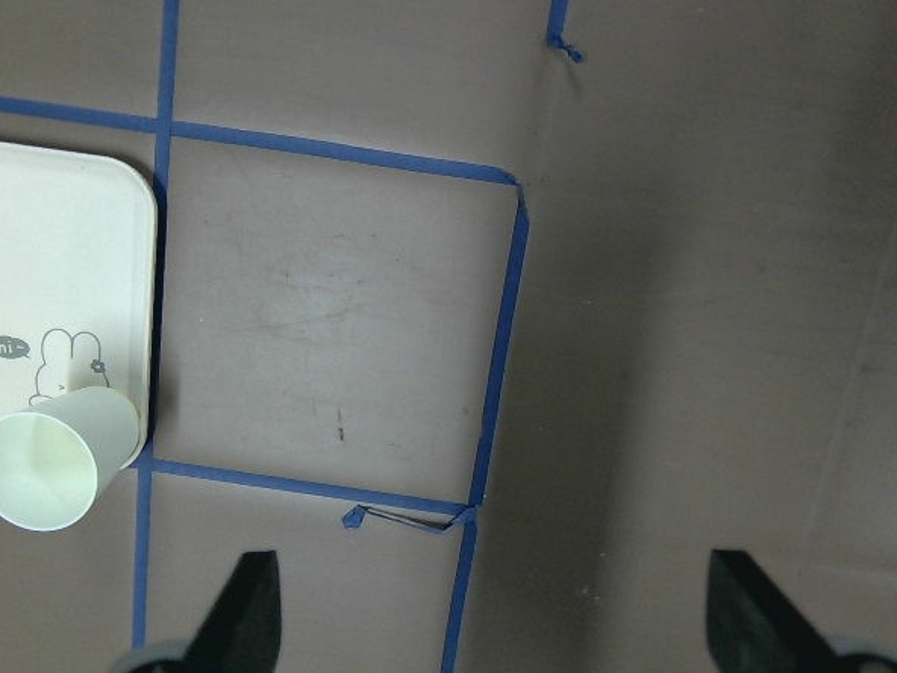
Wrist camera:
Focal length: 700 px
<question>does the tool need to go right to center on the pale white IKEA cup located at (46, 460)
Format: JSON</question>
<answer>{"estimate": false}</answer>
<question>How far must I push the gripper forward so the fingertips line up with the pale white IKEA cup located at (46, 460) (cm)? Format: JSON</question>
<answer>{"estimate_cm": 30.8}</answer>
